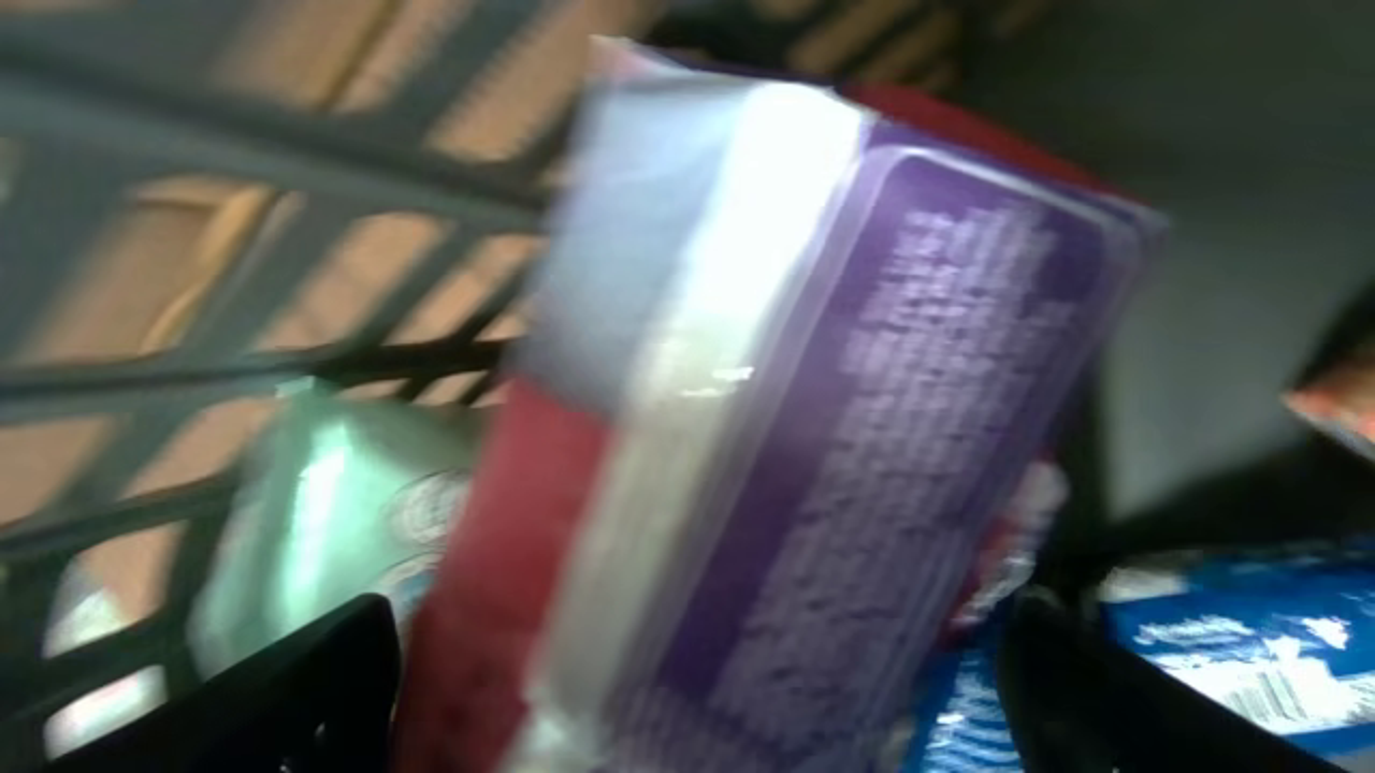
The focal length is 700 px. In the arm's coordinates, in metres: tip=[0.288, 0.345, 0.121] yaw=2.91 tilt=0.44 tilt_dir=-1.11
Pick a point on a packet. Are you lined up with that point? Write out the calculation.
Packet: pixel (828, 290)
Going straight down, the gripper lands at: (686, 634)
Offset right in the image: about 0.020 m
Offset up in the image: about 0.047 m
Image right, in the arm's axes = (cos(yaw), sin(yaw)) = (cos(2.91), sin(2.91)) = (-0.973, 0.230)
Image up, in the arm's axes = (-sin(yaw), cos(yaw)) = (-0.230, -0.973)
Move = offset right * image right + offset up * image up = 0.020 * (-0.973, 0.230) + 0.047 * (-0.230, -0.973) = (-0.030, -0.041) m
New position = tip + move = (0.288, 0.345) + (-0.030, -0.041) = (0.258, 0.304) m
Distance to move = sqrt((-0.030)^2 + (-0.041)^2) = 0.051 m
Lined up (within 0.02 m)? 0.051 >= 0.02, so no
